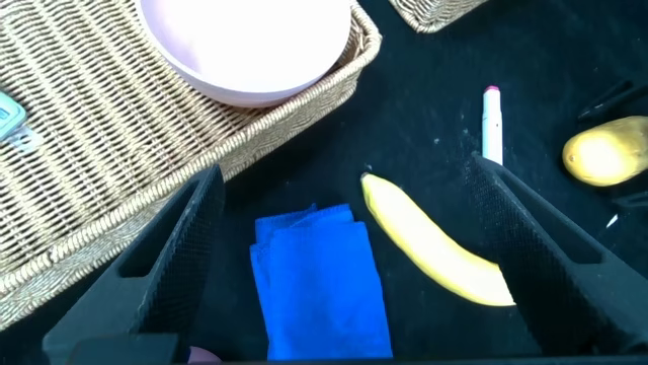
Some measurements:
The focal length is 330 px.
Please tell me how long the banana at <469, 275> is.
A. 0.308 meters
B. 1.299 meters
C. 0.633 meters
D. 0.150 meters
D
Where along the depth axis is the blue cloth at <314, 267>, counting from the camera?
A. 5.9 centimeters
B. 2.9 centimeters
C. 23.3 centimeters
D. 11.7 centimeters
C
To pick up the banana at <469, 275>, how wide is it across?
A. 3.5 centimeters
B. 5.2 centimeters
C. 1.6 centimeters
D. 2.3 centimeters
A
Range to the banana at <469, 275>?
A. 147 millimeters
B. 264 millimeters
B
